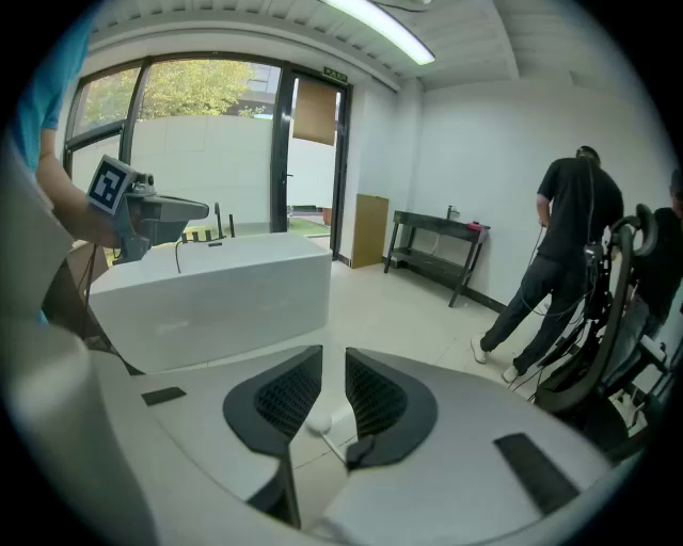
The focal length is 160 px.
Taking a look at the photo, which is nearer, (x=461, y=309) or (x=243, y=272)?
(x=243, y=272)

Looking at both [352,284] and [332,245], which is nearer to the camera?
[352,284]

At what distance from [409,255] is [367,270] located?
60.6cm

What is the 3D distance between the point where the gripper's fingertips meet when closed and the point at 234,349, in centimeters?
102.2

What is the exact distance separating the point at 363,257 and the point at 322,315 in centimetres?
135.7

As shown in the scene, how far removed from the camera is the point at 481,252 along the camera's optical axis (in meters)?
1.465

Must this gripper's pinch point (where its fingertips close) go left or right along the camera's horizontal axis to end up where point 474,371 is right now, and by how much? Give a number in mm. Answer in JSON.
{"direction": "right", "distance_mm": 880}

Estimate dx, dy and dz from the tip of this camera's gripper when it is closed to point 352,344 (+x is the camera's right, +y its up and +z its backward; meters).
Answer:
(0.087, -0.457, -0.896)

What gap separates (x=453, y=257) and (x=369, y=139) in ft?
5.899

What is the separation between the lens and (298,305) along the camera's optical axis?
0.960 m

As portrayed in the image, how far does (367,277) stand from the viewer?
78.60 inches

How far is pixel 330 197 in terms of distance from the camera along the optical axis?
208.8 centimetres

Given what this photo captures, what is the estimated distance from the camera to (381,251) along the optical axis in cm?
245.8

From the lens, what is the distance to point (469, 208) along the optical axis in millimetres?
1495

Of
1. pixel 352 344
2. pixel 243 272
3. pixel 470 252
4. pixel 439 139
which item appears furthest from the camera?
pixel 439 139

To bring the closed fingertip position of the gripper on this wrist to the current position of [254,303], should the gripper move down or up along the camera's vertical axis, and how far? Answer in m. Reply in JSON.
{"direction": "down", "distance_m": 0.136}

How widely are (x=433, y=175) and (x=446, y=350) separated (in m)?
1.991

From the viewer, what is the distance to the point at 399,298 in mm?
1601

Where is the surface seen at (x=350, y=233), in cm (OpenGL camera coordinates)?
(13.5, 47.4, -214.1)

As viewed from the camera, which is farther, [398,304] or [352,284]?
[352,284]

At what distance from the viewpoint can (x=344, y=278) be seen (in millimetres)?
1929

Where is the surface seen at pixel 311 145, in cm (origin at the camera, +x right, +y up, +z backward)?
(-35.9, 149.2, -166.8)

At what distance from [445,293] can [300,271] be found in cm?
172.3

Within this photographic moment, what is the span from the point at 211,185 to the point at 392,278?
2.349 m

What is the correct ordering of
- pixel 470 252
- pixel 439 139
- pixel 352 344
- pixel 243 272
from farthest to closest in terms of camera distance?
pixel 439 139 → pixel 470 252 → pixel 352 344 → pixel 243 272

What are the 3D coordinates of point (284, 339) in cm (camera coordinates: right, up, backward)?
(-37.1, -47.4, -98.2)

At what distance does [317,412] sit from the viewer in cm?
59.1
